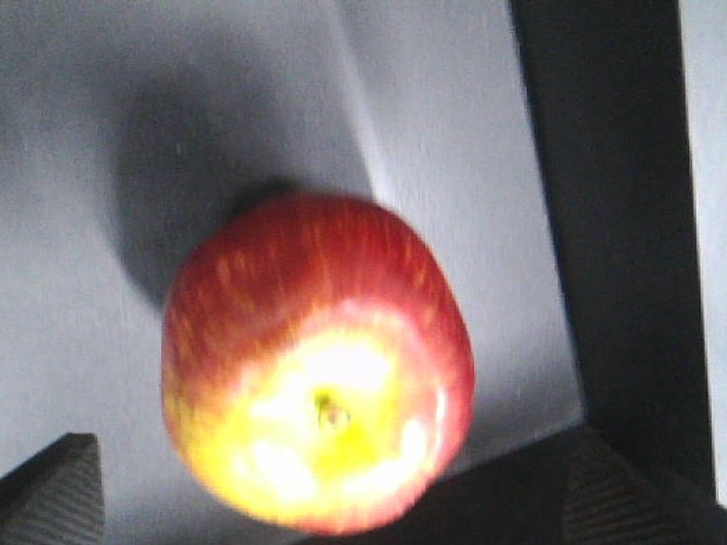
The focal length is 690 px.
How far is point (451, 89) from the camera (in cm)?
19.0
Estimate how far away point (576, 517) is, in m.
0.113
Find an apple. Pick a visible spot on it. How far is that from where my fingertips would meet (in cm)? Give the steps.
Where the fingertips would meet: at (337, 482), depth ≈ 12.0 cm
Apple: at (319, 369), depth ≈ 13.0 cm
Ahead = object depth - fingertip depth = 13.0 - 12.0 = 1.0 cm
Right of the fingertips ≈ -0.3 cm
Down from the fingertips ≈ -1.9 cm
Straight-line distance = √(ahead² + right² + down²) = √(1.0² + (-0.3)² + (-1.9)²) = 2.2 cm
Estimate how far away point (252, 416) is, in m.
0.134
